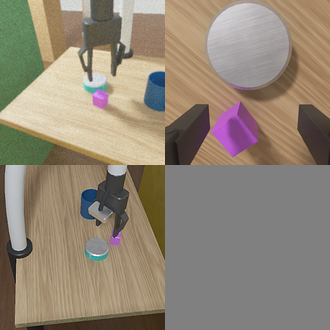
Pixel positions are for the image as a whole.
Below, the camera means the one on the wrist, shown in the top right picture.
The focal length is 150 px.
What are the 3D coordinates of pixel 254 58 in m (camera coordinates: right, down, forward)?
(0.006, -0.023, 0.141)

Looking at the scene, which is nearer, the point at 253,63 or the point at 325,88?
the point at 253,63

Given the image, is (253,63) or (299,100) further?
(299,100)

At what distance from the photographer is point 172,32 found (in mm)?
174

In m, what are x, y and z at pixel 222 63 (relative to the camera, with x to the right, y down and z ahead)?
(-0.024, -0.019, 0.143)

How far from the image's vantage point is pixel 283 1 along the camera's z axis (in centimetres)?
16.2

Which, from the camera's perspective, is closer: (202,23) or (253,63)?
(253,63)

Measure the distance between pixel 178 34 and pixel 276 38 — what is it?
11.4cm

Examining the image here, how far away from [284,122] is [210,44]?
0.131 m

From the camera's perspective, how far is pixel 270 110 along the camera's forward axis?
0.619ft

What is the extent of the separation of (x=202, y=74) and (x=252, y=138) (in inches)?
3.74

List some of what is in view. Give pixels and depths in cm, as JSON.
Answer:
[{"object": "block", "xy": [236, 129], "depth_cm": 15.1}, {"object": "can", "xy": [248, 44], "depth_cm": 13.9}]

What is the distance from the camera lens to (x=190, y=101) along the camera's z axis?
7.49 inches

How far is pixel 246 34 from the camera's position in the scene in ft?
0.450

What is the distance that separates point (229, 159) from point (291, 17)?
0.198 meters

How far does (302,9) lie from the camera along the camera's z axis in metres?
0.163

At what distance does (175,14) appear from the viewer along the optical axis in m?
0.170

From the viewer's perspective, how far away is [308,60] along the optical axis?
0.571 ft
